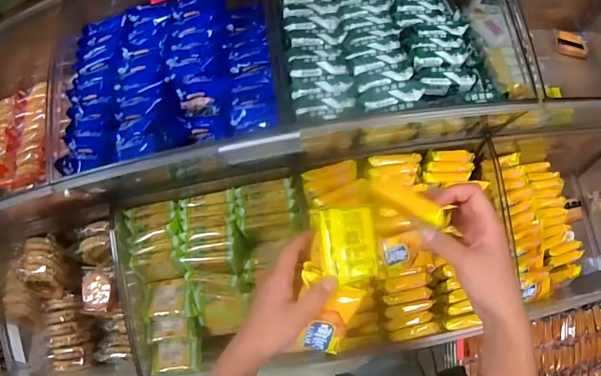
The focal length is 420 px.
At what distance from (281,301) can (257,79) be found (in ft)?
1.023

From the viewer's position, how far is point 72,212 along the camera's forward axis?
650mm

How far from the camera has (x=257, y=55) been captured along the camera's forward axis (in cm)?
56.5

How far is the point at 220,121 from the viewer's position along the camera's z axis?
53.6 centimetres

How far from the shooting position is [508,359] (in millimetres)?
306

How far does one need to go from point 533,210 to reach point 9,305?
1.042 metres

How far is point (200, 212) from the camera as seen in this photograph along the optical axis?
0.633 m

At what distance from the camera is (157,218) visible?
641mm

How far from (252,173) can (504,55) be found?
41.9cm

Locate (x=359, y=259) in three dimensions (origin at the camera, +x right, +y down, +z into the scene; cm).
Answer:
(5.4, 6.6, 38.5)

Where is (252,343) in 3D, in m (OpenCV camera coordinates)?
(-0.045, 0.136, 0.358)

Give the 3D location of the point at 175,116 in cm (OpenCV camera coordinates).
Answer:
(-15.7, -9.0, 50.8)

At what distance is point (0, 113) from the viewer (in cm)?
62.5

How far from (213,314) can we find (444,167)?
1.349 feet

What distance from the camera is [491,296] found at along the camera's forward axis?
0.314 m

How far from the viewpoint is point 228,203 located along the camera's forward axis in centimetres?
63.6

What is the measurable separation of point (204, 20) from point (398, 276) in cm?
45.5
